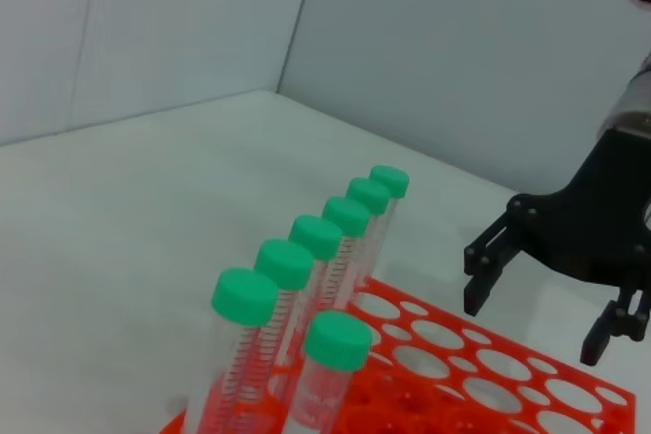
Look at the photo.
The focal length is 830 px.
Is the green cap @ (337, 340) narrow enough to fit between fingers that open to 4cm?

yes

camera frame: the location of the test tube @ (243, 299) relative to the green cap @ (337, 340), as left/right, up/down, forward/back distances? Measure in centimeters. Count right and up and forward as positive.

(-3.0, +1.3, +0.8)

